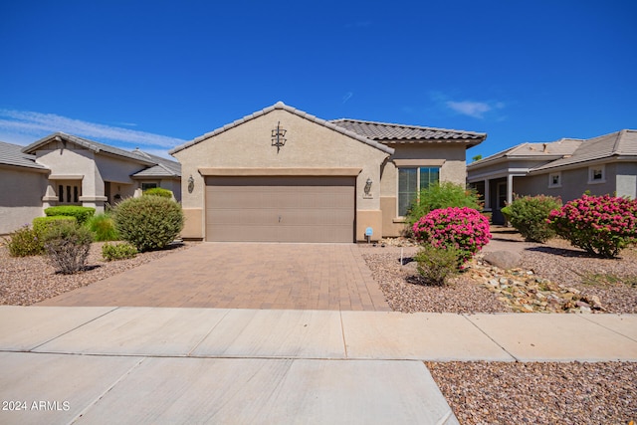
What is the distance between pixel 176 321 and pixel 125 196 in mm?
20939

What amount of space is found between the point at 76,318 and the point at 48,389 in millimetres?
2067

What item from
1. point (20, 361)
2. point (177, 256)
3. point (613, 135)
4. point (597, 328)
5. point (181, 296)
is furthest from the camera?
point (613, 135)

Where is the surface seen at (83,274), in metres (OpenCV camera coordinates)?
(-5.70, 1.49, 7.91)

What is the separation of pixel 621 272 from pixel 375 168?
786 cm

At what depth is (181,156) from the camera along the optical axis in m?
13.3

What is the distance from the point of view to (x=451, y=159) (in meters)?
14.4

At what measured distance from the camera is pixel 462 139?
13.9m

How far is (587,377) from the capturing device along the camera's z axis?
11.5 ft

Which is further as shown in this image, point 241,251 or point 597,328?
point 241,251

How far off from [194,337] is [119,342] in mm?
931

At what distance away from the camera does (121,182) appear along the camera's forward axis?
846 inches

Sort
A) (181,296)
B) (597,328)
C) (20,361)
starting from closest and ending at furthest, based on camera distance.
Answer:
(20,361), (597,328), (181,296)

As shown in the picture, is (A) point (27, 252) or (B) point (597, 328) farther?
(A) point (27, 252)

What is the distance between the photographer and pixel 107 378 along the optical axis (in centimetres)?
345

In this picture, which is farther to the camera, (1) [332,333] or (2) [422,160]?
(2) [422,160]

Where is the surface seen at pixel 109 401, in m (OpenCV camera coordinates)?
(-1.97, 1.79, 3.09)

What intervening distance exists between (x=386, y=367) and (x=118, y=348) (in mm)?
3301

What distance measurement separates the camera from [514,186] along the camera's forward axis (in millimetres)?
22438

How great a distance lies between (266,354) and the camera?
395 centimetres

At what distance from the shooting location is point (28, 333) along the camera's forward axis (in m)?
4.52

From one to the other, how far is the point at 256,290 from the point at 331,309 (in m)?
1.84

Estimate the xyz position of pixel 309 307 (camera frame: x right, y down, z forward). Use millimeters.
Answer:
(-165, 1646, 5684)
